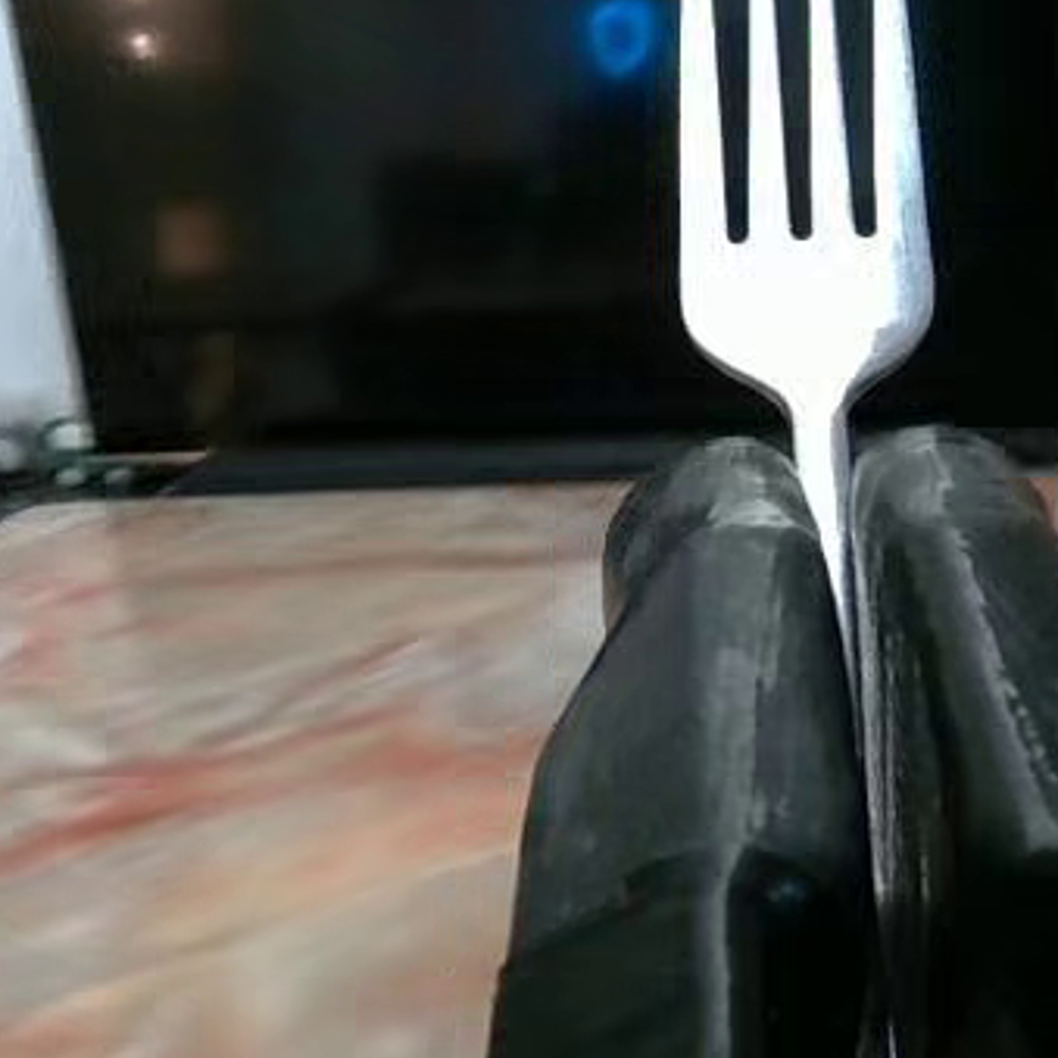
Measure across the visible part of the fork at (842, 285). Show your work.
Physical span ≈ 2.2 cm
Edges: (681, 289), (931, 283)
Span in the image = √((931 − 681)² + (289 − 283)²) = 250 px
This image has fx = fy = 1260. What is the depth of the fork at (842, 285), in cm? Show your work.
Distance = focal length × physical span / span in the image = 1260 × 2.2 / 250 = 11.1 cm
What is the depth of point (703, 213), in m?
0.12
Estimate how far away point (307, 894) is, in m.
0.42
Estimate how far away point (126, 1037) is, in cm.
36.2
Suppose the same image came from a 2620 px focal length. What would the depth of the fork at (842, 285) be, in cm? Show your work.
Distance = focal length × physical span / span in the image = 2620 × 2.2 / 250 = 23.1 cm
